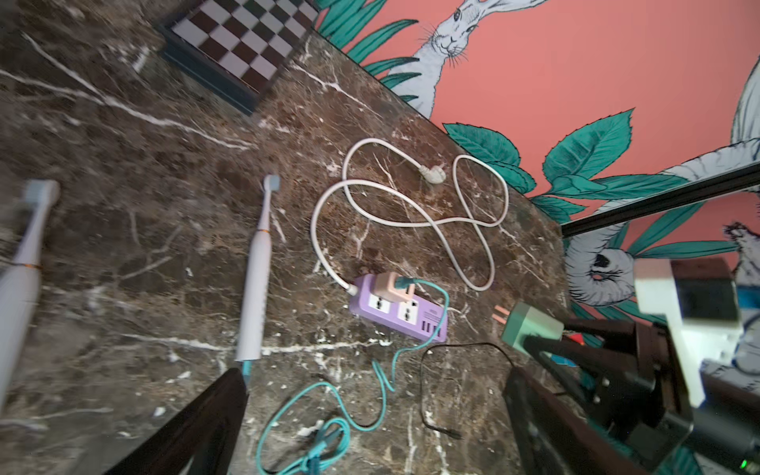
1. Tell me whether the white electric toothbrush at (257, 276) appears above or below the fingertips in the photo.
above
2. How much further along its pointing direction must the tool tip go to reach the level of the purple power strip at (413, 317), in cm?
22.9 cm
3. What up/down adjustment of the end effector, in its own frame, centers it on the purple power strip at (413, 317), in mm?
192 mm down
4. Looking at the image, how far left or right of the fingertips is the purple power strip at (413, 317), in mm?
58 mm right
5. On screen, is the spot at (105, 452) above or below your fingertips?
below
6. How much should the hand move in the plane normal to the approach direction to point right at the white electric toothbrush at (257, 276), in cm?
13.1 cm left and 9.2 cm down
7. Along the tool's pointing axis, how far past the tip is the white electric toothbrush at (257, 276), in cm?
18.6 cm
